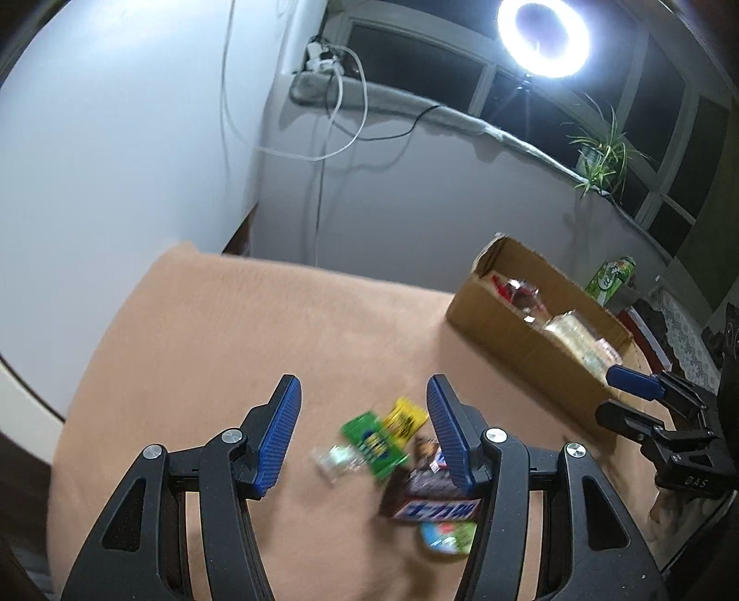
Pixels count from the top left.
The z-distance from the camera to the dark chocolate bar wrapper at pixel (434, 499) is 0.136 m.
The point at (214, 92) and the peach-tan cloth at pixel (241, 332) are 0.312 m apart.
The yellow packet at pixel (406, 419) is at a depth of 0.190 m.
